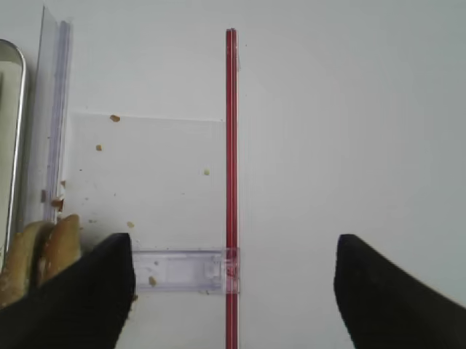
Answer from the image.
1. How much more must the gripper move forward for its fingers to be level with the red strip in inches? Roughly is fine.
Approximately 11 in
